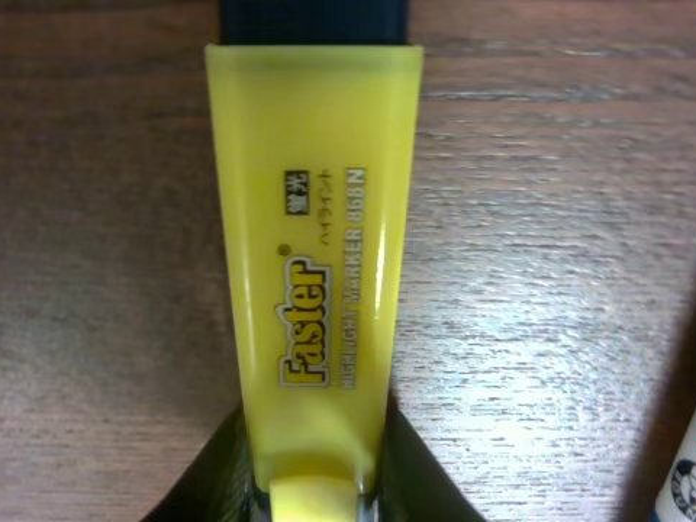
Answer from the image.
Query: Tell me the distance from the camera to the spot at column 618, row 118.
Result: about 7.1 centimeters
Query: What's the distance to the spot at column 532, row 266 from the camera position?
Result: about 8.1 centimeters
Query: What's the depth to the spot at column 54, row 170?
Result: about 7.0 centimeters
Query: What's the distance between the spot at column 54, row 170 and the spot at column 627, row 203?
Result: about 9.1 centimeters
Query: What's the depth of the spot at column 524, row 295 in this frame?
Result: about 8.4 centimeters
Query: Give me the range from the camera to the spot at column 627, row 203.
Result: about 7.7 centimeters
